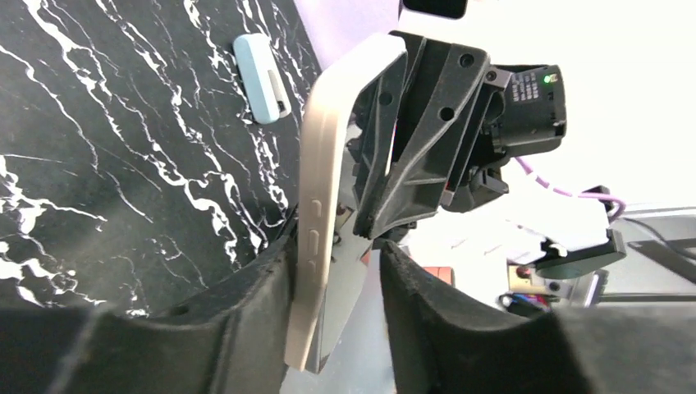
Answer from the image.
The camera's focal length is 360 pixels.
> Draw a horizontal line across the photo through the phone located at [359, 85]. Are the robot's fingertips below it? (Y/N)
Y
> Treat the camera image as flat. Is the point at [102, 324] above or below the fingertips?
below
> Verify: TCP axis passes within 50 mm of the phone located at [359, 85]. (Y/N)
N
